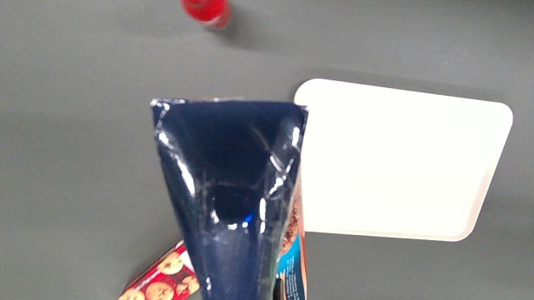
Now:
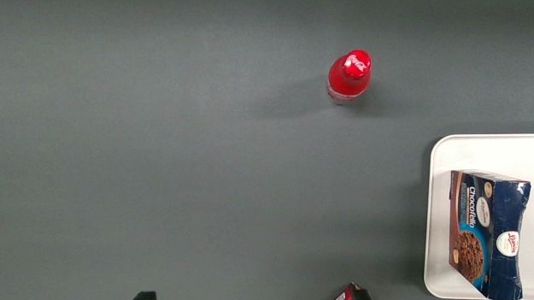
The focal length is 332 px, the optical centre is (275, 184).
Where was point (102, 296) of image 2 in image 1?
out of view
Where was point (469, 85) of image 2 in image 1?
out of view
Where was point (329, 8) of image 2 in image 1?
out of view
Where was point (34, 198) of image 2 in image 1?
out of view
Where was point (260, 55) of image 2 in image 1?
out of view
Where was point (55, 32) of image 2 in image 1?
out of view
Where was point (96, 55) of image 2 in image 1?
out of view
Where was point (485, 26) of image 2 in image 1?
out of view
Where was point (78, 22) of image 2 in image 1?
out of view
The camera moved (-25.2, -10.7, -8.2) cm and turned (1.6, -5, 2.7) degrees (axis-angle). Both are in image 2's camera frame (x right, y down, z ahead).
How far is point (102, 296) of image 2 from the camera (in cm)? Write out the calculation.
Same point in image 1: out of view, so can't triangulate
Depth ≈ 60.5 cm
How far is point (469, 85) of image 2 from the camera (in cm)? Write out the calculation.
Same point in image 1: out of view, so can't triangulate
Depth ≈ 51.3 cm
